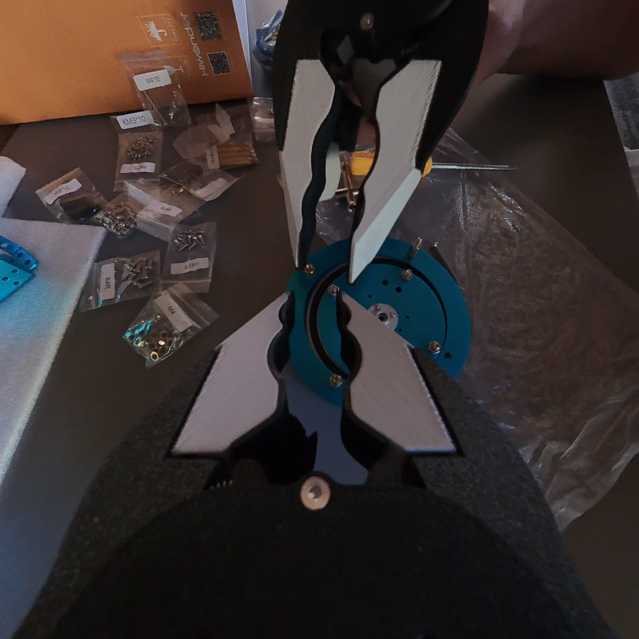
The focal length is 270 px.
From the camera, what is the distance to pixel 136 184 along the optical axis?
0.235 metres

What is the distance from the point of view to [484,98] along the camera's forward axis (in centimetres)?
27.3

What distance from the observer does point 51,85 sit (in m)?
0.237

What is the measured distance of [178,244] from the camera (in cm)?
21.6

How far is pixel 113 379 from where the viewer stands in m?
0.183

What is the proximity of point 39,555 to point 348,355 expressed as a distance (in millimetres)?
211

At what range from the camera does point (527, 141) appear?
0.253 metres

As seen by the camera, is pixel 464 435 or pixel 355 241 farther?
pixel 355 241

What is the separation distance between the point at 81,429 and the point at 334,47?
26.1 centimetres

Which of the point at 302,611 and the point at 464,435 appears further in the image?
the point at 464,435

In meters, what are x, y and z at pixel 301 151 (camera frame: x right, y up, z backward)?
(-0.010, 0.087, -0.140)

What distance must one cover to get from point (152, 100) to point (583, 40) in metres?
0.386

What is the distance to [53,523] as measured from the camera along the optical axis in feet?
0.512

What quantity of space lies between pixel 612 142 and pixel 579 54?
0.085 metres

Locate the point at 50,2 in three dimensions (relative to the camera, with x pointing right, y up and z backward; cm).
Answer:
(-19.4, 22.9, -19.4)

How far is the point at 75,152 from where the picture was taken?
0.250m
